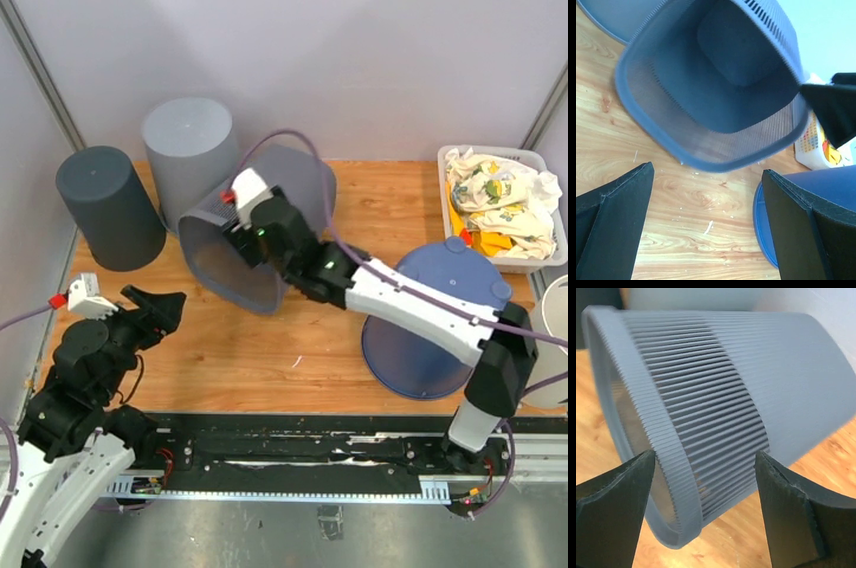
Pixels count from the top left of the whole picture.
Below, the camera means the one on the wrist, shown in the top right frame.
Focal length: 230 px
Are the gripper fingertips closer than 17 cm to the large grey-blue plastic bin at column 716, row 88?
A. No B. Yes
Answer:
A.
